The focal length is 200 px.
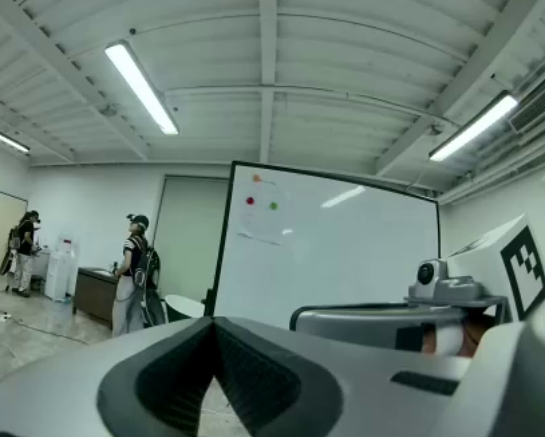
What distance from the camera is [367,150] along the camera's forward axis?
287.6 cm

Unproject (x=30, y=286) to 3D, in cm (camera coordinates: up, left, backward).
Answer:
(-134.1, 438.6, -192.0)

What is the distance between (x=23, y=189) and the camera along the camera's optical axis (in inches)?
93.61

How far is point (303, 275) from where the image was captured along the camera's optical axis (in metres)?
0.88

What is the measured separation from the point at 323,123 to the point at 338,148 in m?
0.60

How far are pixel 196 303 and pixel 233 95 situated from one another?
2.62 metres

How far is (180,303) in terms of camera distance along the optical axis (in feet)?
7.32

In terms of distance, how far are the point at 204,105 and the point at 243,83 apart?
579mm

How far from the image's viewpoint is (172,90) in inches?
60.59

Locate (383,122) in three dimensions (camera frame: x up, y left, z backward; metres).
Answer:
(1.087, -1.343, -2.252)

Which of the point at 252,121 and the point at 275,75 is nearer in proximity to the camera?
the point at 275,75

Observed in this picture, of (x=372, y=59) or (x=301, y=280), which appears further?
(x=372, y=59)

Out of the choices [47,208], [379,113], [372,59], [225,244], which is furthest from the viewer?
[47,208]

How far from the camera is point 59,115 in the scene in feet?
5.71

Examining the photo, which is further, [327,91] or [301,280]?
[327,91]

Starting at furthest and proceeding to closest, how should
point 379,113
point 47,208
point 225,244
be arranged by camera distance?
point 47,208 → point 379,113 → point 225,244

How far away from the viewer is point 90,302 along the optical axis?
208.1 centimetres

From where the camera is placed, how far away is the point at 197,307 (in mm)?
2306

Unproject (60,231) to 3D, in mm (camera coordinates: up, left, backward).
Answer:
(-259, 4144, -2609)

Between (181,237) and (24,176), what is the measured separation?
439.3 centimetres

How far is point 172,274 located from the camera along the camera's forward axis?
293.6cm

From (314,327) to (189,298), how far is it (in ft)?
10.84

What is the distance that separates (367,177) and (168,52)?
3146mm
